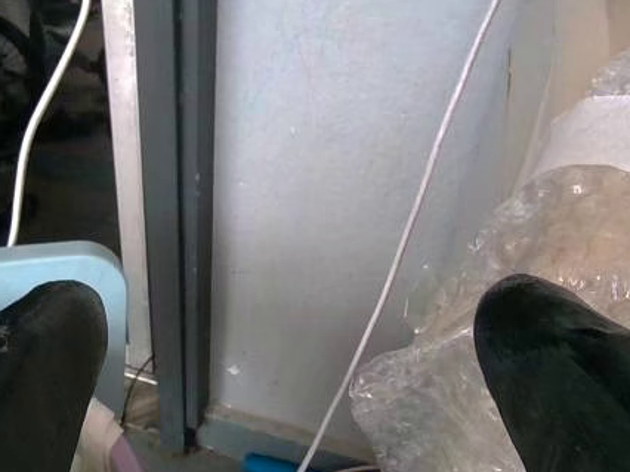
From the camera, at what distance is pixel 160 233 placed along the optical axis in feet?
2.538

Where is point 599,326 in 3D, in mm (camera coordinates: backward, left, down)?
(-80, -37, 12)

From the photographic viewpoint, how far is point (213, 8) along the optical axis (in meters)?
0.663

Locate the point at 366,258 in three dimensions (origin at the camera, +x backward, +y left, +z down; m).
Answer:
(-0.781, -0.064, 0.029)

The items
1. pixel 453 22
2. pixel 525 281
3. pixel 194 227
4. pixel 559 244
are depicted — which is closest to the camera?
pixel 525 281

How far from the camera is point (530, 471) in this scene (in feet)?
0.291

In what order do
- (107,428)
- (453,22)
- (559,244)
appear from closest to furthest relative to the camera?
1. (559,244)
2. (107,428)
3. (453,22)

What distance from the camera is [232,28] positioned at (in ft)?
2.233

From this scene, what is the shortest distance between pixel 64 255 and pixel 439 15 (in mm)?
440

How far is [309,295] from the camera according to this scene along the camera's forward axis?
32.48 inches

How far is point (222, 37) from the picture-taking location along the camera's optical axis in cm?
68.8

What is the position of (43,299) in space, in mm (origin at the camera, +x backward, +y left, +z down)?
(-83, 39, 9)

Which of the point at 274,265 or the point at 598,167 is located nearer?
the point at 598,167

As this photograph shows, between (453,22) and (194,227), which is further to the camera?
(194,227)

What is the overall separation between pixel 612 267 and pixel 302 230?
0.632m

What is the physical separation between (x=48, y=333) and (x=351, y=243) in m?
0.705

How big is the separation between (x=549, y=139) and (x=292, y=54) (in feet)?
1.642

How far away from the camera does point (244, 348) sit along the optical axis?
891 millimetres

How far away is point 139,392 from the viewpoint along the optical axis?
96.6cm

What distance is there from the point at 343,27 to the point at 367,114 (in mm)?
97

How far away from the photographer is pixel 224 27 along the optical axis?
682 millimetres

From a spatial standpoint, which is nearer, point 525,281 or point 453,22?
point 525,281
